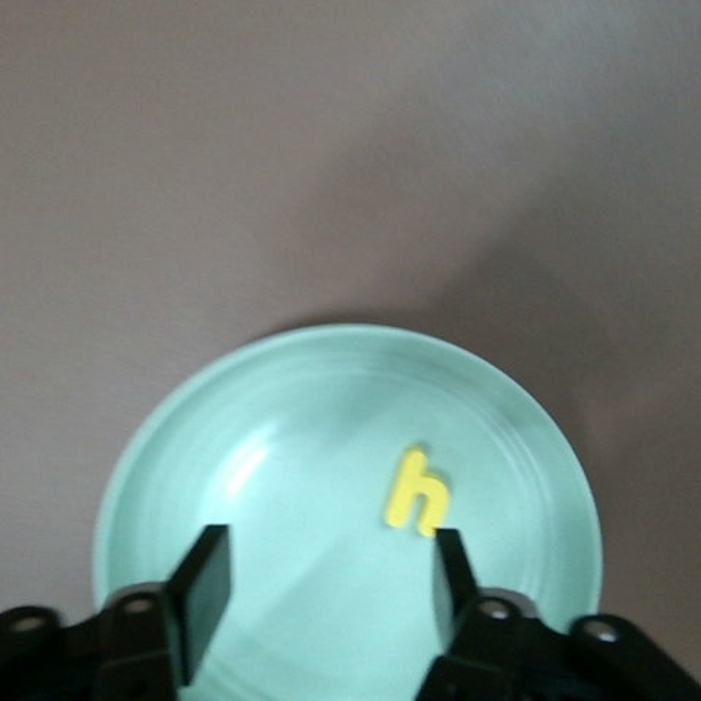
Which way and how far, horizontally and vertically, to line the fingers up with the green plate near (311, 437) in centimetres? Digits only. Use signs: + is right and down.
(-1.3, -2.2)

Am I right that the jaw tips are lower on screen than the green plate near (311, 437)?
yes

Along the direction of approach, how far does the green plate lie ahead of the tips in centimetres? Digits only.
7.6

